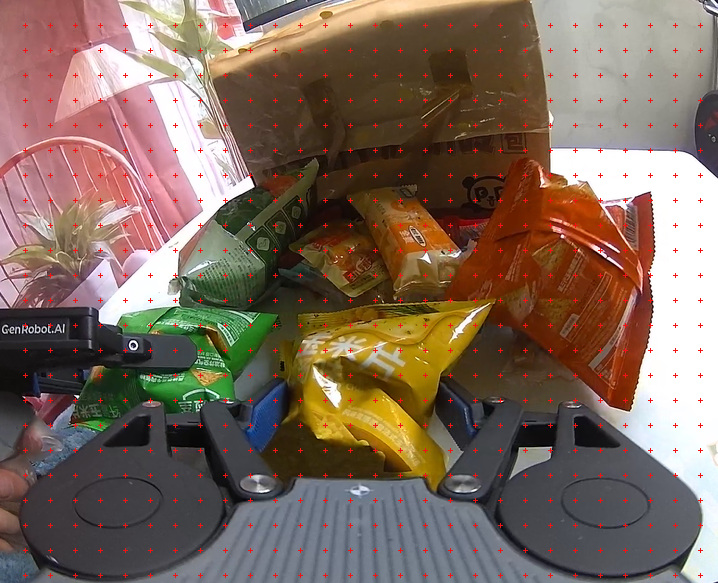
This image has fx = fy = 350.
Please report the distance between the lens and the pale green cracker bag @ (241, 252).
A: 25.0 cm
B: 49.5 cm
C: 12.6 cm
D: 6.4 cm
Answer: A
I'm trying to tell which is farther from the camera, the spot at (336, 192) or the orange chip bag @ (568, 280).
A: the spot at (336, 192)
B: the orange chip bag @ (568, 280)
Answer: A
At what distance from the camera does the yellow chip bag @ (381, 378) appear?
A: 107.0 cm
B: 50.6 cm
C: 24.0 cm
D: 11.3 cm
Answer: D
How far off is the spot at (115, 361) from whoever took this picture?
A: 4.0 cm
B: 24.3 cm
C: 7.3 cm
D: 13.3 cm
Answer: D
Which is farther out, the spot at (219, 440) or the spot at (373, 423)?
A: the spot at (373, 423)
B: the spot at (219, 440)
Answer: A
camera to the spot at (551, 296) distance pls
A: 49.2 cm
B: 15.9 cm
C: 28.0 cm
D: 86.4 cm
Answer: B
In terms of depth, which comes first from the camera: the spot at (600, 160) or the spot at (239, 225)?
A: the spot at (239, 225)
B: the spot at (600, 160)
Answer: A
